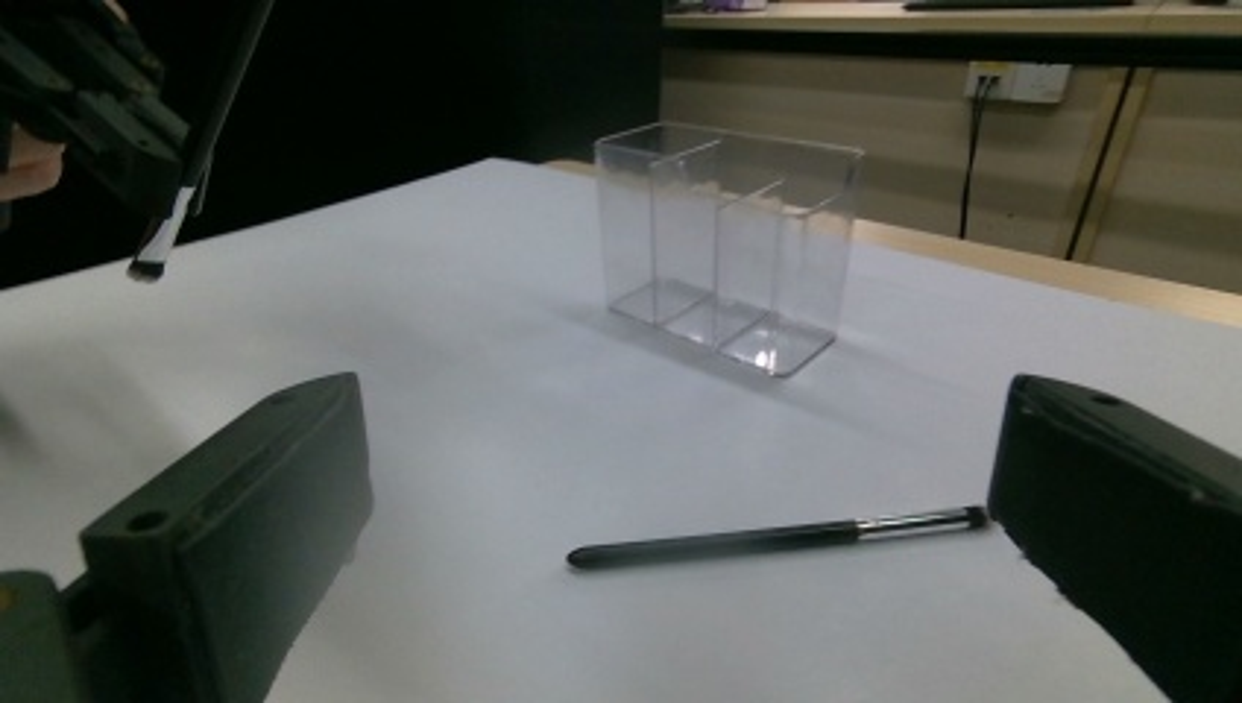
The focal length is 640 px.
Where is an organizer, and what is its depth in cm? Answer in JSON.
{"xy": [727, 203], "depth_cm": 29.3}
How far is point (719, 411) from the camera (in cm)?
29.7
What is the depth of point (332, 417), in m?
0.077
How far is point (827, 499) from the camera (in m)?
0.245
